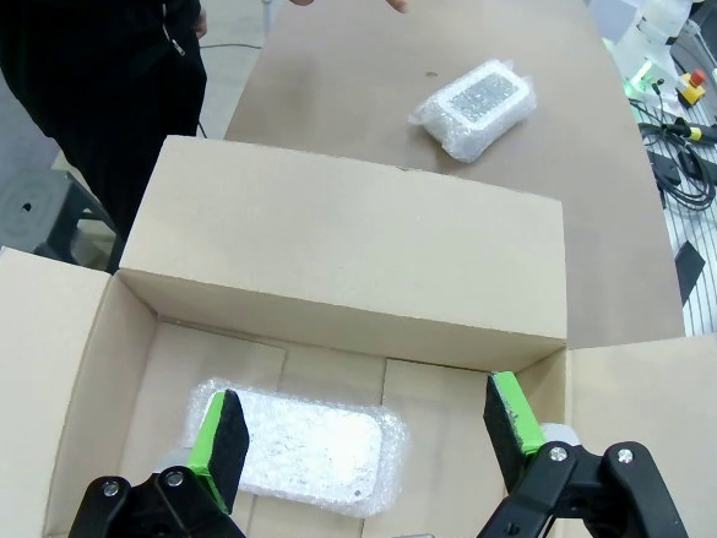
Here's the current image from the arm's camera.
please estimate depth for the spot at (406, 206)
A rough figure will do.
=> 335 millimetres
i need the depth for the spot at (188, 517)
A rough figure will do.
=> 81 millimetres
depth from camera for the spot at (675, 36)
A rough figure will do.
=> 749 millimetres
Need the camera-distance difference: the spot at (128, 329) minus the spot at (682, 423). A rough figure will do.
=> 80 millimetres
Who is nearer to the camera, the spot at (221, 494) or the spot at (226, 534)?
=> The spot at (226, 534)
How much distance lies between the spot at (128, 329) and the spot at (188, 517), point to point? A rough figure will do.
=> 290 millimetres
